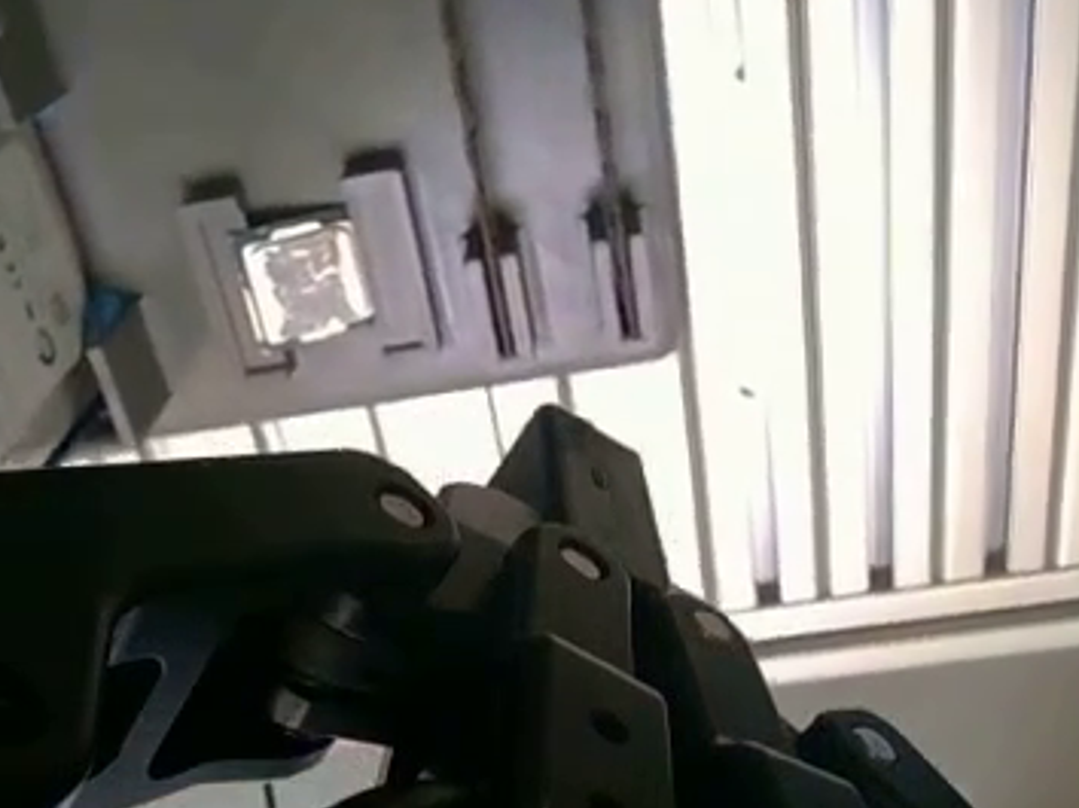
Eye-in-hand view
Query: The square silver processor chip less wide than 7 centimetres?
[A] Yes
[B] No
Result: [A]
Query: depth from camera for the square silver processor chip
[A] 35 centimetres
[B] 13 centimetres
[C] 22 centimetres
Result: [A]
